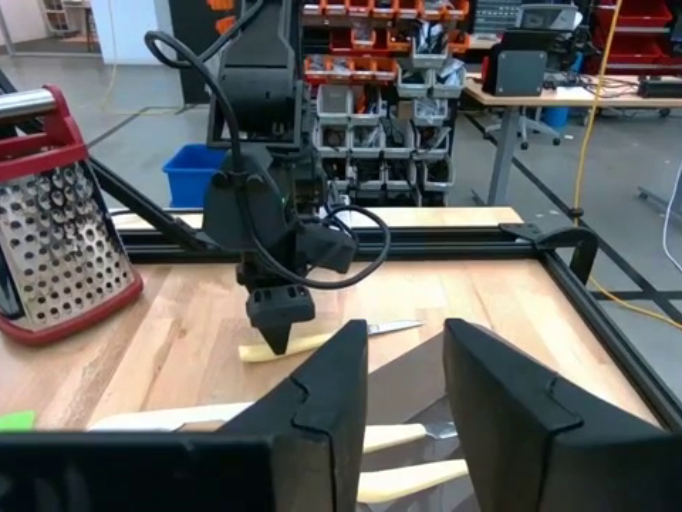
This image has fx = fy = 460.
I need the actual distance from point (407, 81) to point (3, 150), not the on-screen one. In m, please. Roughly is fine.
1.9
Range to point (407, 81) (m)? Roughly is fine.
2.1
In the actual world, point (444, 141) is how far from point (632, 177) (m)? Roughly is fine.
2.0
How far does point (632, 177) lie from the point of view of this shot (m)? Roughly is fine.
3.4
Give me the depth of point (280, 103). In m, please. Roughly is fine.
0.4
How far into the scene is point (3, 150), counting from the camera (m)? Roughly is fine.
0.5
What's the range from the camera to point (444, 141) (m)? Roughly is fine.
2.3
